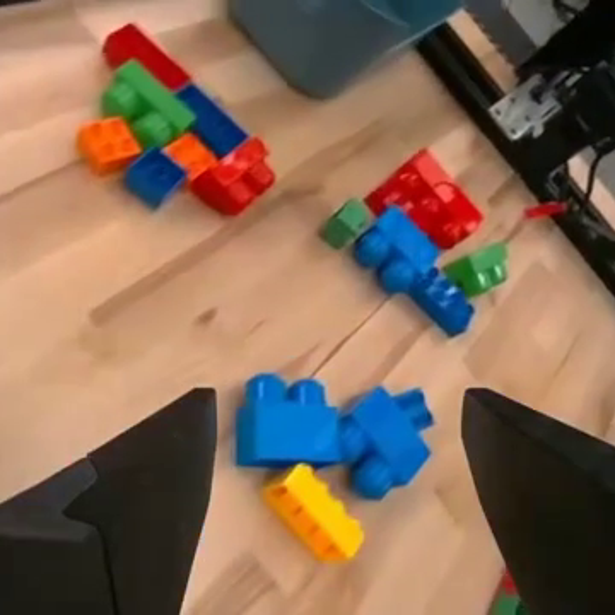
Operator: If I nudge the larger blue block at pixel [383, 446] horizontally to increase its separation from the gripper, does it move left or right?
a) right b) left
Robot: a) right
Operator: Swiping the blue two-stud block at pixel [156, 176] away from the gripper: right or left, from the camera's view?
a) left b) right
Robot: a) left
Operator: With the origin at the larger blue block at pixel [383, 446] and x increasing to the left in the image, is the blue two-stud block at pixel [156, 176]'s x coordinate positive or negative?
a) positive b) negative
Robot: a) positive
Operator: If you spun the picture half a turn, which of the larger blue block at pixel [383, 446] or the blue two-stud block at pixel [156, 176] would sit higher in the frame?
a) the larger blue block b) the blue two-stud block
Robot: a) the larger blue block
